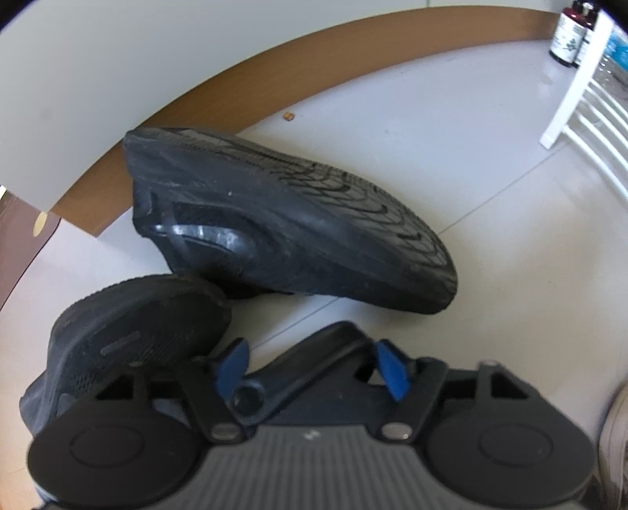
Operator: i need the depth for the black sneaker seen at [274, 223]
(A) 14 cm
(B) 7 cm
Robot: A
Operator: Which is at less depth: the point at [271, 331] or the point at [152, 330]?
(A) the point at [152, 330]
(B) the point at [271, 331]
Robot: A
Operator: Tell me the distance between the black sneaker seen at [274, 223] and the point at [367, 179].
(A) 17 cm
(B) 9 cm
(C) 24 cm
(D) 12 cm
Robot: D
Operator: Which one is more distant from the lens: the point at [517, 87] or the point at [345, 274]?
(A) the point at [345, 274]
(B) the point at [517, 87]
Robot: B
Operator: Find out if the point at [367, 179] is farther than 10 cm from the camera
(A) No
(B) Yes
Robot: B
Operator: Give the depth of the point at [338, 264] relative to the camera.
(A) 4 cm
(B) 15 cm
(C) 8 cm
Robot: B
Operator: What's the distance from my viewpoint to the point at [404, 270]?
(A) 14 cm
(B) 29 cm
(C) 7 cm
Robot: A
